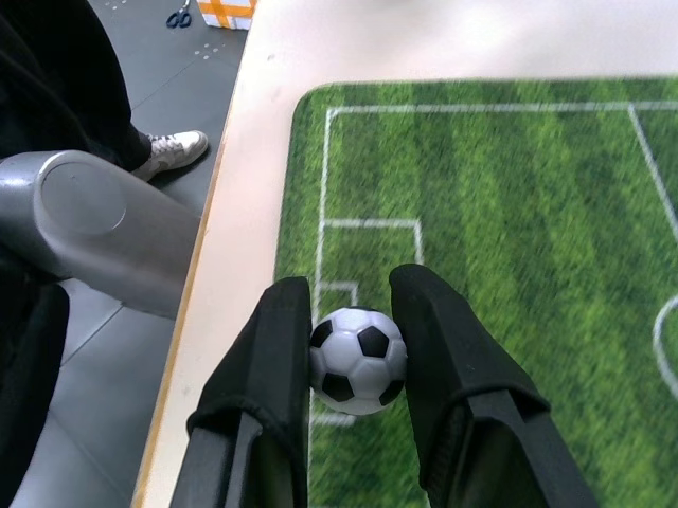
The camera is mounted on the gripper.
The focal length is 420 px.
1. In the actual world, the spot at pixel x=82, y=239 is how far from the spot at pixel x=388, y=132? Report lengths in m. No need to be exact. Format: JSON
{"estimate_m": 0.23}
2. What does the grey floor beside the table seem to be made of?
Smooth grey tiles
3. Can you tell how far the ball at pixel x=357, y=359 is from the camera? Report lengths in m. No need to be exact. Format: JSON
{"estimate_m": 0.08}
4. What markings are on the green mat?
White soccer field lines
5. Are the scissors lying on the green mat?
No, the scissors are on the floor.
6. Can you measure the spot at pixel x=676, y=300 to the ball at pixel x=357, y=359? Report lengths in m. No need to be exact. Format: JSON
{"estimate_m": 0.10}
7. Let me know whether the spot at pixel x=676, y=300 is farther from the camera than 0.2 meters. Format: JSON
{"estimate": false}
